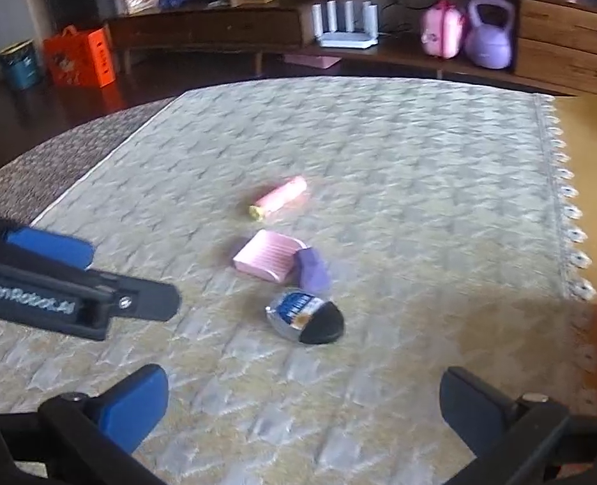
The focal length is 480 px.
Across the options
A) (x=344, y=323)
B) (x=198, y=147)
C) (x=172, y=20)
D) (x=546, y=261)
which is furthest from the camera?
(x=172, y=20)

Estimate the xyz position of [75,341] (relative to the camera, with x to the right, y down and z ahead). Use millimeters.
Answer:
(-173, 75, 334)

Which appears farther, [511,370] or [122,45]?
[122,45]

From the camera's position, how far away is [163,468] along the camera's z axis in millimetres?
249

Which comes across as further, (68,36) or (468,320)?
(68,36)

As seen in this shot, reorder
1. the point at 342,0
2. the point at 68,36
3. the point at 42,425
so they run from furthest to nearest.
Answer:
the point at 68,36 → the point at 342,0 → the point at 42,425

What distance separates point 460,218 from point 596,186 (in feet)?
0.57

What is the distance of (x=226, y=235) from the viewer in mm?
416

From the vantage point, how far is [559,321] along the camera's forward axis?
0.30m

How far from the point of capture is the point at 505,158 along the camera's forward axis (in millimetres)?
475

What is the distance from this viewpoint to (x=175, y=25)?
205.6 centimetres

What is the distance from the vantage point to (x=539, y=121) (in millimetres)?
539

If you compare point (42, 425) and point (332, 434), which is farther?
point (332, 434)

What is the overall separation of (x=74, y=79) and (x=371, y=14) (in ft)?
5.47

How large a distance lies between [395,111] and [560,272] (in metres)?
0.31

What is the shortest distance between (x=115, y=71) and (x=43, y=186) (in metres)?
2.16

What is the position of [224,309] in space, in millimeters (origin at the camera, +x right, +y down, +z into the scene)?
(-55, 49, 347)

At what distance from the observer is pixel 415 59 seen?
1.66 m

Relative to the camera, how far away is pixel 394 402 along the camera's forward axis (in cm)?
27.3

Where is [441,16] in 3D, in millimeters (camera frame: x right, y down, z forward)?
(514, -824, 1537)

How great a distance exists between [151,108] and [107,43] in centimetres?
197.5

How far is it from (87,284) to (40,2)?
10.336ft

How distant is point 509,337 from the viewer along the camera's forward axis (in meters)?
0.30
